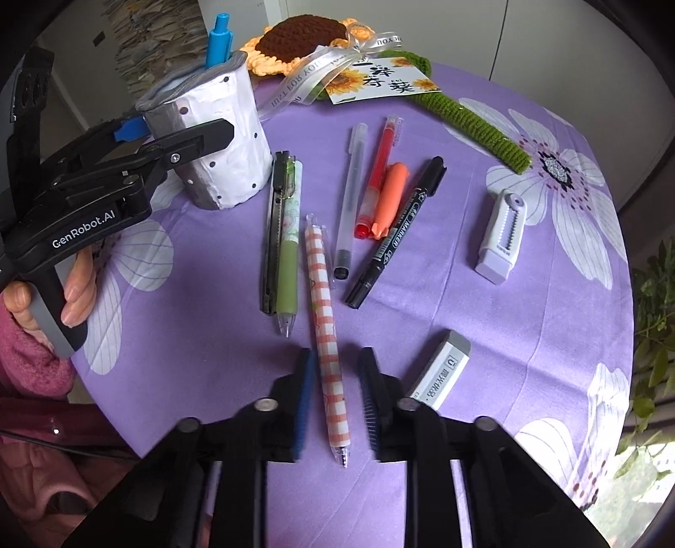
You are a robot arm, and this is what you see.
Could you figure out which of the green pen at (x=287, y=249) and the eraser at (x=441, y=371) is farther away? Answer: The green pen.
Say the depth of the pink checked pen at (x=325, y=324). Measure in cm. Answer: 13.1 centimeters.
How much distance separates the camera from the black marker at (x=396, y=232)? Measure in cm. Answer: 14.7 centimeters.
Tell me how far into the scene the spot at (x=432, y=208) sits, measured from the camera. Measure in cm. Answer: 16.0 centimeters.
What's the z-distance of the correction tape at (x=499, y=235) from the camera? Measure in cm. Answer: 13.4 centimeters.
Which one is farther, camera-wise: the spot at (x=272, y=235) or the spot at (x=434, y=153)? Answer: The spot at (x=434, y=153).
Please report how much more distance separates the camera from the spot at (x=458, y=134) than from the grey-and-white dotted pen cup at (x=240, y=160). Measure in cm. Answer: 5.4 centimeters.
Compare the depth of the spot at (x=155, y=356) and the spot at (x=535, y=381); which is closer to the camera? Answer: The spot at (x=535, y=381).
